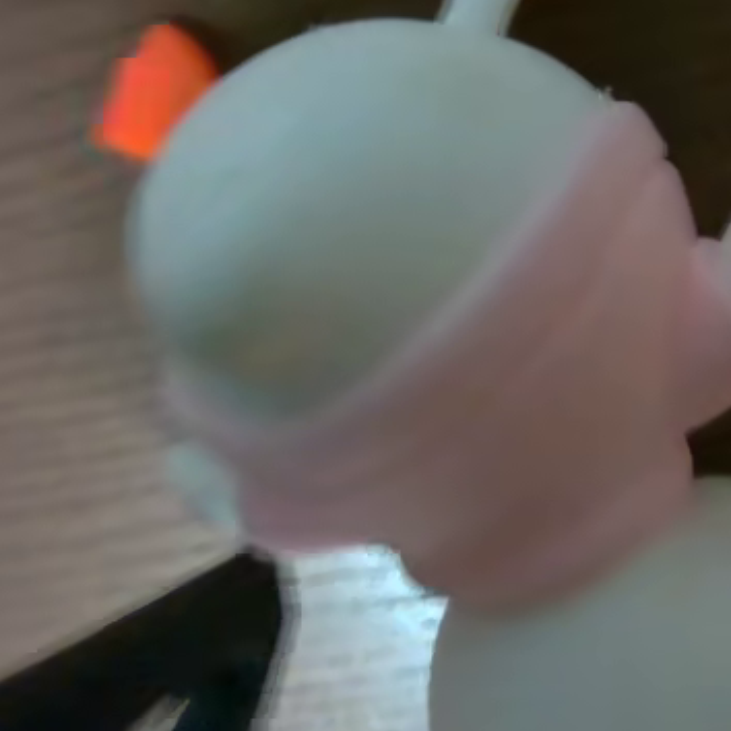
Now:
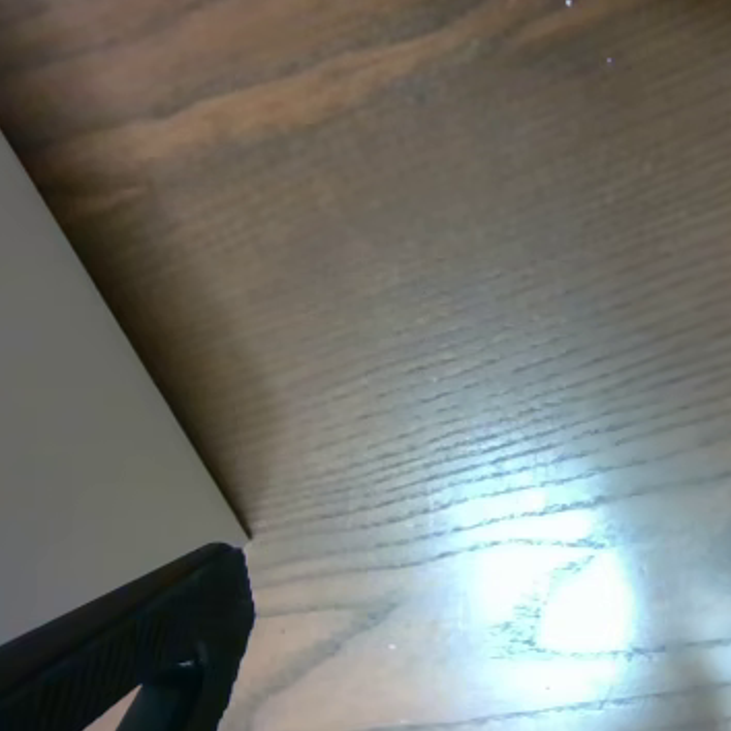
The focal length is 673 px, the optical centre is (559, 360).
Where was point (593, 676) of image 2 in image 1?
out of view
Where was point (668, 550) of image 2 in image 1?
out of view
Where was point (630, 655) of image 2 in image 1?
out of view
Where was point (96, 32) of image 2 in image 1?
out of view
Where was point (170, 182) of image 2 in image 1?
out of view
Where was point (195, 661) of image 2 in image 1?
on the gripper
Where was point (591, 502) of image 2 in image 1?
out of view
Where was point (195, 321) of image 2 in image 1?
out of view
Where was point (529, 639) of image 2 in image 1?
out of view
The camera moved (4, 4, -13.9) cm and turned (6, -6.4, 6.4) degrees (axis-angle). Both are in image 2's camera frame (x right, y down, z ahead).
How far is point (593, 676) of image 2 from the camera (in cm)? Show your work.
In image 1: out of view, so can't triangulate
Estimated depth ≈ 27.4 cm
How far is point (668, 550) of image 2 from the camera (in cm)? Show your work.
In image 1: out of view, so can't triangulate
Estimated depth ≈ 25.6 cm
